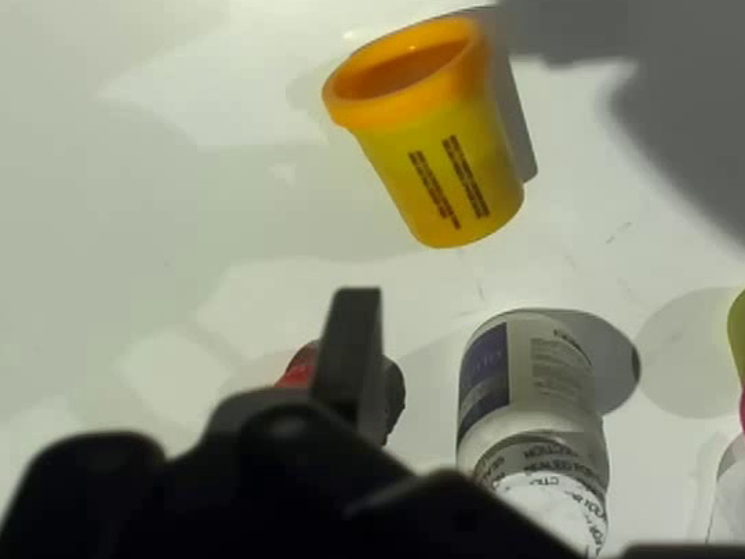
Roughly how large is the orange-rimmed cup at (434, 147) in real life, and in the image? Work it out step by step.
Actual size: about 6.9 cm
Edge pixels: (399, 29), (463, 245)
Apparent size = sqrt((463 - 399)^2 + (245 - 29)^2) = 225 px
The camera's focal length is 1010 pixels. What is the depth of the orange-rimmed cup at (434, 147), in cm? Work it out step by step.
Depth = focal length * actual size / apparent size = 1010 * 6.9 / 225 = 31.0 cm
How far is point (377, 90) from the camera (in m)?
0.298
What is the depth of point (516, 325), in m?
0.351
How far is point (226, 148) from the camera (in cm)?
33.4
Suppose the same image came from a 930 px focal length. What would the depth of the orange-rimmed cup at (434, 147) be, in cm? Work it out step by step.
Depth = focal length * actual size / apparent size = 930 * 6.9 / 225 = 28.5 cm
